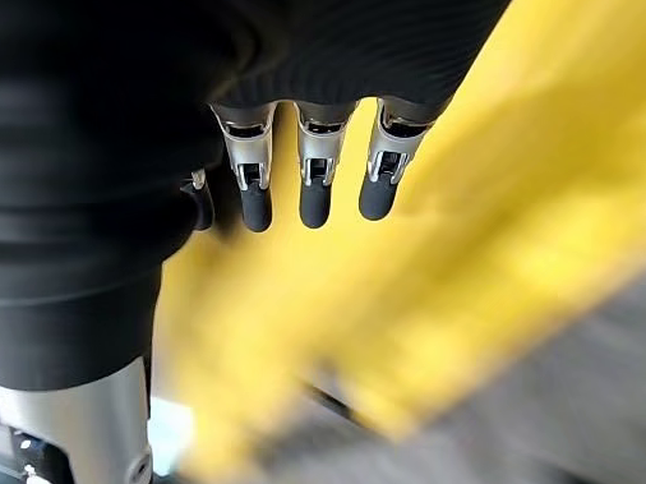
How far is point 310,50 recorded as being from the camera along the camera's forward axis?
0.071 m

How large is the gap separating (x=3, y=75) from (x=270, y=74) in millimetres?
44

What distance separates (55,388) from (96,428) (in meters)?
0.012

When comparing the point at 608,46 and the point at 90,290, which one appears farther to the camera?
the point at 608,46

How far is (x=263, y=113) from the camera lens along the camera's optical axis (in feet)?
0.445

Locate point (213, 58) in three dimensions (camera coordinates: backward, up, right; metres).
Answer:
(-0.053, 0.023, -0.014)

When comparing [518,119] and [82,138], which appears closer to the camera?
[82,138]

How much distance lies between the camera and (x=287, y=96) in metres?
0.086

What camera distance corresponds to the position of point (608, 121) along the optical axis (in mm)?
208

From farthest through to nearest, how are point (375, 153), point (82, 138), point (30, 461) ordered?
point (375, 153), point (30, 461), point (82, 138)

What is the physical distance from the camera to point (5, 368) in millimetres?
58

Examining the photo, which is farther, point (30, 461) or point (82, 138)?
point (30, 461)

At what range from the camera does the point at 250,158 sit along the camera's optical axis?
0.157 meters

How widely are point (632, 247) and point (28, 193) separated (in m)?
0.269

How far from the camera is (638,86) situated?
0.199 meters

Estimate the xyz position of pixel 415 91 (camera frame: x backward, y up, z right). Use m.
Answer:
(-0.091, 0.031, 0.019)

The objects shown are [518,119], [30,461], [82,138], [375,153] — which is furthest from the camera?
[518,119]

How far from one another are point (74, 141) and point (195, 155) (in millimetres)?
16

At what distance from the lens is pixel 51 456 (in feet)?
0.218

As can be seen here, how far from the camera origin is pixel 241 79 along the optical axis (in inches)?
2.82

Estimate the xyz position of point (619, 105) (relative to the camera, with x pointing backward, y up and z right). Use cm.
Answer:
(-20.4, 6.2, 13.6)

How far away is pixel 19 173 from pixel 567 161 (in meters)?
0.240

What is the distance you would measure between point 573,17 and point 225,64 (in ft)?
0.655
